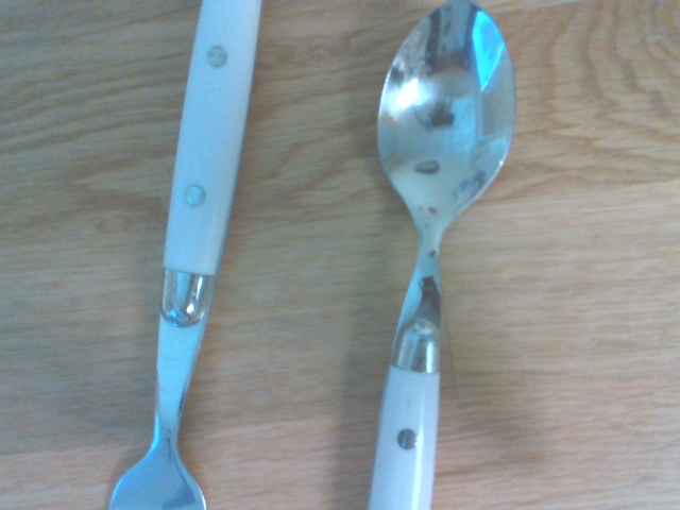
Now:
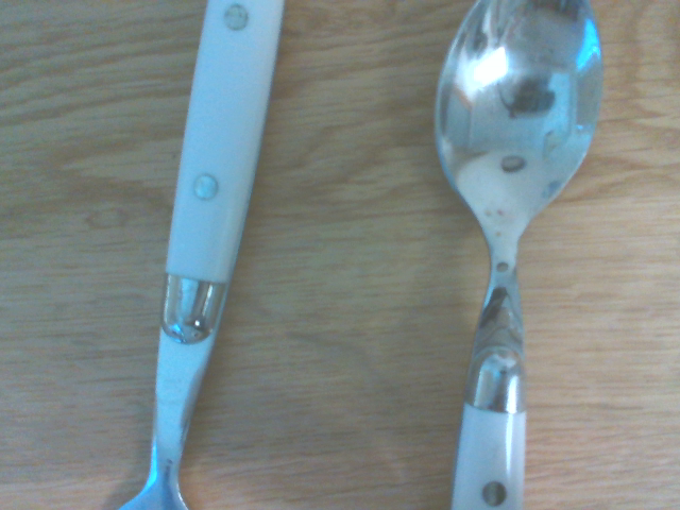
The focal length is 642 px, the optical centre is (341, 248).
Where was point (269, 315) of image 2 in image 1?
[251, 302]
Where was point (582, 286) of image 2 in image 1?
[513, 271]
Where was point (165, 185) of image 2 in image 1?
[161, 195]
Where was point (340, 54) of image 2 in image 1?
[305, 83]
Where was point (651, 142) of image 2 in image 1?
[567, 149]
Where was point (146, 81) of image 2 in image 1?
[144, 109]
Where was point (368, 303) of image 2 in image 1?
[334, 290]
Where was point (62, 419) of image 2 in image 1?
[78, 394]
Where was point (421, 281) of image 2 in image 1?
[378, 270]
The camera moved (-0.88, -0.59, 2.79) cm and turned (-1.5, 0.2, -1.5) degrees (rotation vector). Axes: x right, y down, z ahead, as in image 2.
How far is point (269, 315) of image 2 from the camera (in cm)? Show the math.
Same point in image 1: (251, 302)
Lens distortion: small
Without the rotation = (251, 302) rotated by (1.5, -0.2, 1.5) degrees = (248, 283)
Disparity in y = 283 - 315 = -32 px
Pixels from centre = 283 - 248 = 35 px
Depth = (focal length * move down - pixels from centre * move ahead) / disparity = (642 * (-0.59) - 35 * 2.79) / (-32) = (-378.78 - 97.65) / (-32) = -476.43 / (-32) = 14.9 cm
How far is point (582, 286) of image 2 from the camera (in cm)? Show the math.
Same point in image 1: (513, 271)
Lens distortion: small
Without the rotation = (513, 271) rotated by (1.5, -0.2, 1.5) degrees = (510, 259)
Disparity in x = 510 - 582 = -72 px
Pixels from centre = 510 - 341 = 169 px
Depth = (focal length * move right - pixels from centre * move ahead) / disparity = (642 * (-0.88) - 169 * 2.79) / (-72) = (-564.96 - 471.51) / (-72) = -1036.47 / (-72) = 14.4 cm
